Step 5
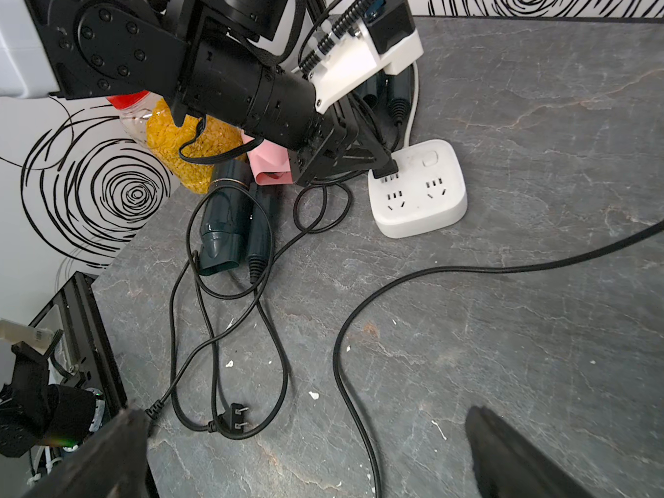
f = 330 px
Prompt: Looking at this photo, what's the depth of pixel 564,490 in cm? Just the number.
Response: 6.9

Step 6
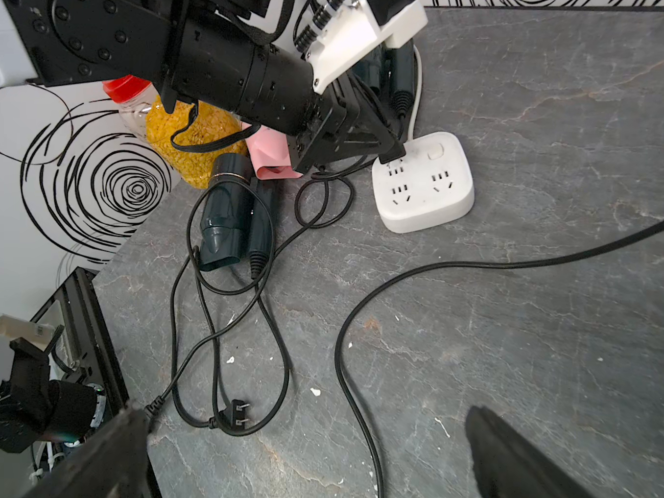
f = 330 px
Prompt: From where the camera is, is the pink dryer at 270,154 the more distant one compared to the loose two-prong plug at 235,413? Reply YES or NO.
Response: YES.

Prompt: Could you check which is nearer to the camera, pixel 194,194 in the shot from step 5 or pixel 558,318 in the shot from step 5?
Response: pixel 558,318 in the shot from step 5

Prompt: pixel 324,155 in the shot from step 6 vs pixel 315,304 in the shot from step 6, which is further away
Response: pixel 315,304 in the shot from step 6

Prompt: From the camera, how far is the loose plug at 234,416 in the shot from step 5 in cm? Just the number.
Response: 34.4

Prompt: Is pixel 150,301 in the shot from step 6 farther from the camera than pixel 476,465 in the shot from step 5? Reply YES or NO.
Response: YES.

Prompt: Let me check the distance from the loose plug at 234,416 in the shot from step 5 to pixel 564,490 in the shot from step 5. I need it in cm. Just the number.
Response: 33.6

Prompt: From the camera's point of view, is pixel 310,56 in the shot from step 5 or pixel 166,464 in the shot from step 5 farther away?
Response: pixel 166,464 in the shot from step 5

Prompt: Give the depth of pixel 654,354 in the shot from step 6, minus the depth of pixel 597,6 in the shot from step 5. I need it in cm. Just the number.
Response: -18.0

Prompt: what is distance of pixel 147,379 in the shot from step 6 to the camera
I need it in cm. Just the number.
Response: 42.0

